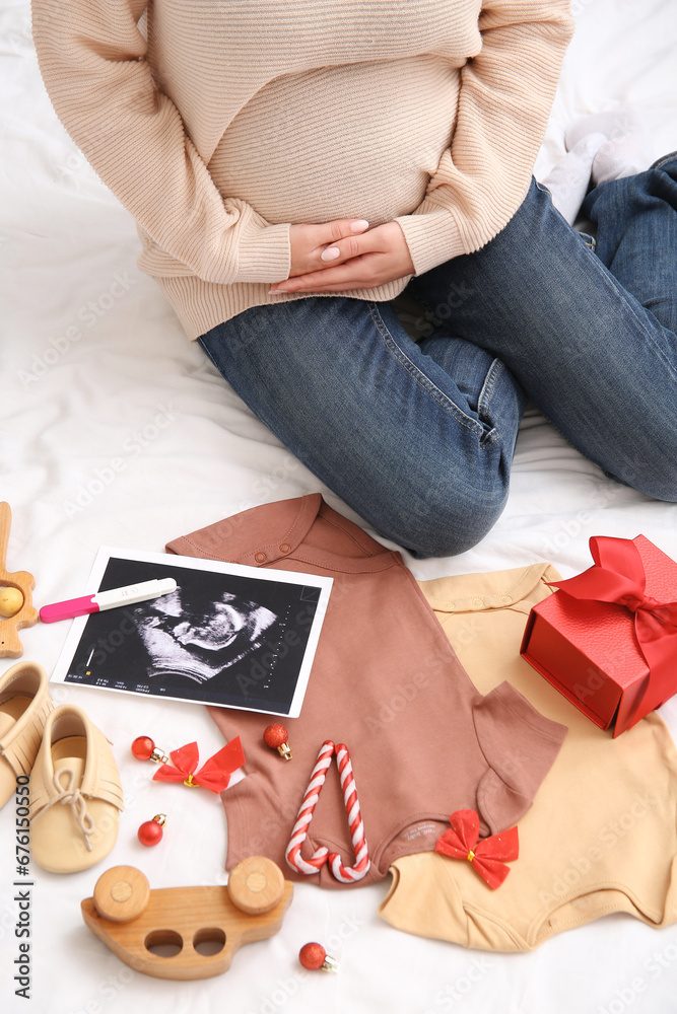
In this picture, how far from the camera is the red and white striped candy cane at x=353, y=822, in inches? Looks like 25.3 in.
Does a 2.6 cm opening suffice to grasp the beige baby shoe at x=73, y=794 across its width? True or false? False
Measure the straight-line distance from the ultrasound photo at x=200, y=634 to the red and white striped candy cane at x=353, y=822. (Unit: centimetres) Best guess: 17.5 cm.
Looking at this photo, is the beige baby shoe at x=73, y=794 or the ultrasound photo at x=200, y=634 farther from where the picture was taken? The ultrasound photo, it's more distant.
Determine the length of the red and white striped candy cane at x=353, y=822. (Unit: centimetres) Around 8.5 cm long.
